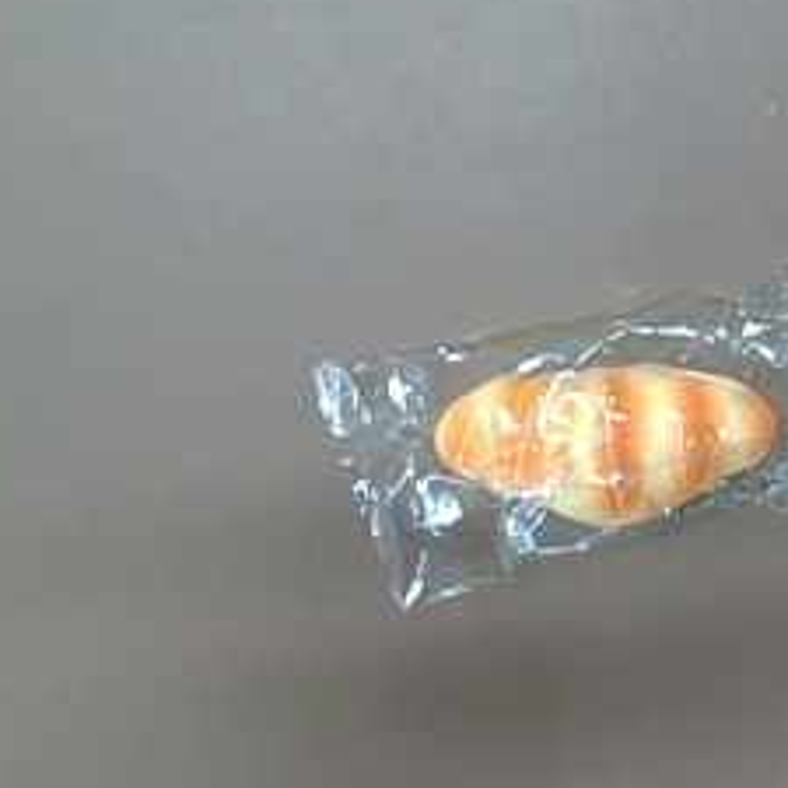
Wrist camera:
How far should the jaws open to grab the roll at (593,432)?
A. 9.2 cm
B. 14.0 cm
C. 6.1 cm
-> C
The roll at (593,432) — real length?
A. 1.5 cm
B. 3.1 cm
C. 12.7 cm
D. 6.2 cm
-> C
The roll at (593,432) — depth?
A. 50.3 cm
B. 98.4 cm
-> A
